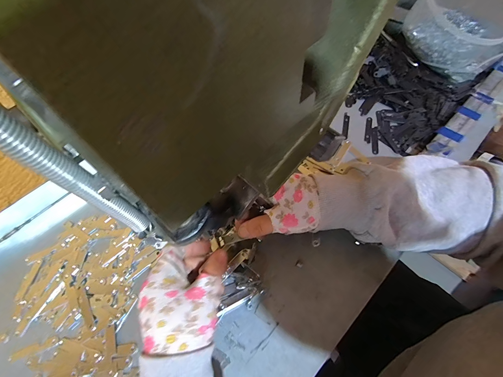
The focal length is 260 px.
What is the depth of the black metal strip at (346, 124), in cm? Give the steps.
Edge pixels: (347, 113), (344, 136)
Actual span ≈ 3.8 cm
Span in the image = √((347 − 344)² + (136 − 113)²) = 23 px
Depth = focal length × actual span / span in the image = 260 × 3.8 / 23 = 43.0 cm
